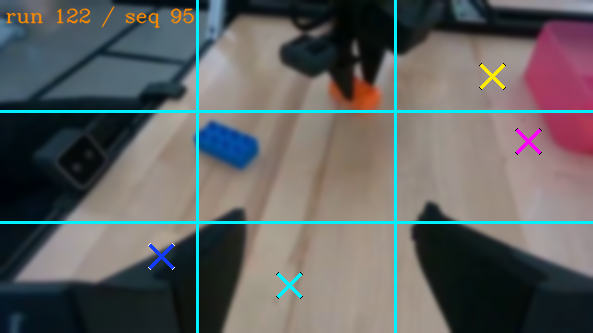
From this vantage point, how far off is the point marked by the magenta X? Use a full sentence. The point marked by the magenta X is at a depth of 33.2 cm.
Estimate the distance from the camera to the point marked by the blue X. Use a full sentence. The depth of the point marked by the blue X is 7.0 cm.
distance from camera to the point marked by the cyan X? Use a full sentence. Measured from the camera, the point marked by the cyan X is 23.5 cm away.
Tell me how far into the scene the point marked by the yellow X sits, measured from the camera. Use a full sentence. The z-distance from the camera to the point marked by the yellow X is 41.5 cm.
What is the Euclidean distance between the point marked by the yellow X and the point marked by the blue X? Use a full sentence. The actual distance between the point marked by the yellow X and the point marked by the blue X is close to 48.3 cm.
